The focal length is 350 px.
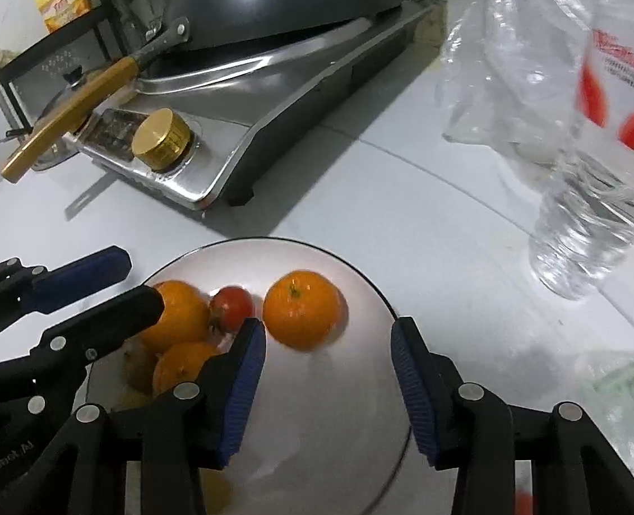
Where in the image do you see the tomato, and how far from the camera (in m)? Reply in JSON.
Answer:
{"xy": [232, 306], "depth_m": 0.179}

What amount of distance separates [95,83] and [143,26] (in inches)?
27.37

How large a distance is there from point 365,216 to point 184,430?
0.200 m

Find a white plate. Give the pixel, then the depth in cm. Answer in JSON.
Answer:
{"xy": [332, 485], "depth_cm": 13.2}

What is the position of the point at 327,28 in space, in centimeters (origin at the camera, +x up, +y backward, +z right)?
(20.7, -26.5, 0.8)

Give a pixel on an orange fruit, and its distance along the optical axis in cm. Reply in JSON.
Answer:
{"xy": [301, 311], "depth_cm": 16.1}

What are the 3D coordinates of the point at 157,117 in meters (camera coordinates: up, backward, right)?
(0.089, -0.194, -0.105)

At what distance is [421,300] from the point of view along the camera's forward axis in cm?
19.5

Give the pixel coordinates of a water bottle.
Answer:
(607,137)

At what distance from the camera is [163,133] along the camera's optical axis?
0.187m

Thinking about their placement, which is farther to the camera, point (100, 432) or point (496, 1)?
point (496, 1)

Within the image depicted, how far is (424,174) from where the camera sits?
0.258 m

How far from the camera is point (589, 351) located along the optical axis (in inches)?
5.89

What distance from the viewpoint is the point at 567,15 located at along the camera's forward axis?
11.0cm

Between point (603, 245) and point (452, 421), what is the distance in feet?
0.460

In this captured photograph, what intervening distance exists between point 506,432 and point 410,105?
33.3cm

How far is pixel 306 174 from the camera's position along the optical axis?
28.1 centimetres

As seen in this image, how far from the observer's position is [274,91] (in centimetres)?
22.3

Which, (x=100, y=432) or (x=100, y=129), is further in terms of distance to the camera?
(x=100, y=129)

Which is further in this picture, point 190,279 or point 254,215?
point 254,215

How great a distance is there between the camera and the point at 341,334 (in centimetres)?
18.0
